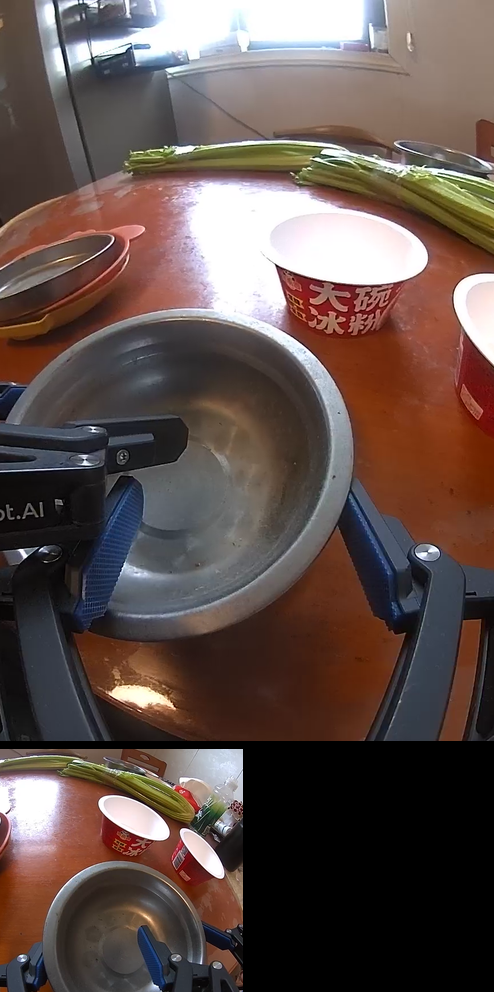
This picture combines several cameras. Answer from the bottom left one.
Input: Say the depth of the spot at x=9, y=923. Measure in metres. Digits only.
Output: 0.103
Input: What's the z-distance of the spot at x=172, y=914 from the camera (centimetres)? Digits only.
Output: 14.9
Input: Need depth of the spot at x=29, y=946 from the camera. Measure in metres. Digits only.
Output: 0.101
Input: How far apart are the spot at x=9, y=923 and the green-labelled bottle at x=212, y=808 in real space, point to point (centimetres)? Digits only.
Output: 49.4
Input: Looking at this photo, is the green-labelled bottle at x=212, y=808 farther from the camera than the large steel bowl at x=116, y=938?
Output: yes
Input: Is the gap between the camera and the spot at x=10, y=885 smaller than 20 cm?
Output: yes
